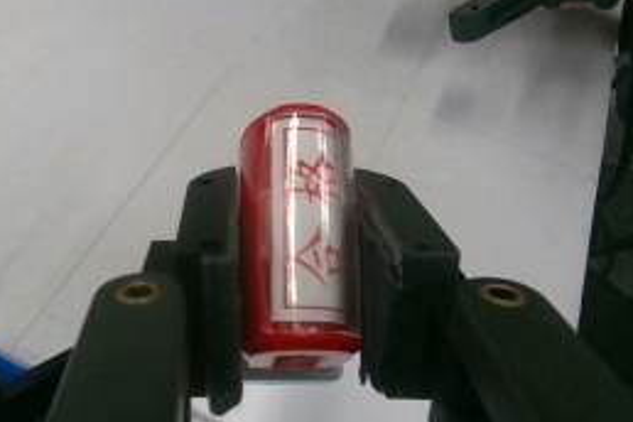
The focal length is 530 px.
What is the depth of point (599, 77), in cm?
31.9
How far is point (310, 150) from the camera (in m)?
0.103
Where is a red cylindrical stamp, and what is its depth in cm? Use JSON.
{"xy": [300, 329], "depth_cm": 9.4}
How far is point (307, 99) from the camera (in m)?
0.280
